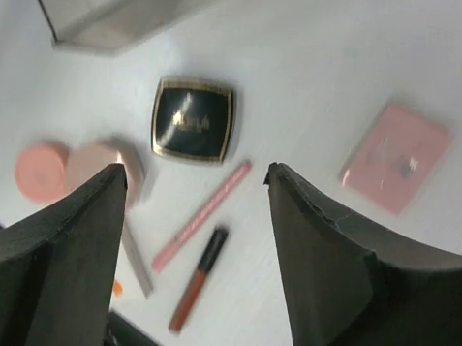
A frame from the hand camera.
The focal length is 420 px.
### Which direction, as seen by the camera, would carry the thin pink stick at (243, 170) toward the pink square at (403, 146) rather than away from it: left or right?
right

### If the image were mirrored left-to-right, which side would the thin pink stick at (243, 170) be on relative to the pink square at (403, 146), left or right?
right

